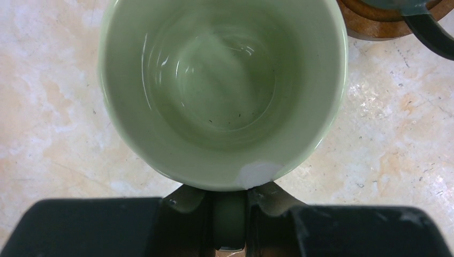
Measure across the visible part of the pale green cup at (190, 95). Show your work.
True size ≈ 8.5 cm
Edge pixels: (105, 95), (341, 95)
Size in pixels = 341 - 105 = 236 px
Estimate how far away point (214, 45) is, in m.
0.15
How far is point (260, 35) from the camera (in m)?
0.14
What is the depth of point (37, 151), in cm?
19.7
